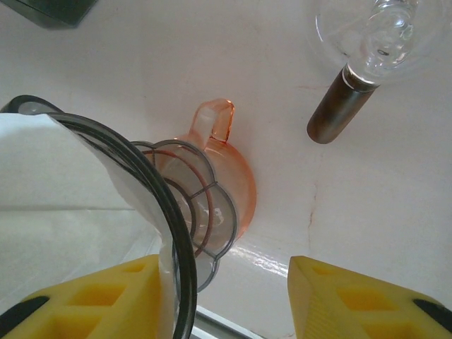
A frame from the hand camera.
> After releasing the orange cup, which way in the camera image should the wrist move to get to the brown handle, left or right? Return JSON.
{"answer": "right"}
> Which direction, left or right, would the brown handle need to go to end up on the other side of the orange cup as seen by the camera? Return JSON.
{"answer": "left"}
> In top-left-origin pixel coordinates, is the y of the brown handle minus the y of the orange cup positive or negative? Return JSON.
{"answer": "negative"}
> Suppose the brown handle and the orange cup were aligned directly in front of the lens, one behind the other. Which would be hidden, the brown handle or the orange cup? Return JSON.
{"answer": "the orange cup"}
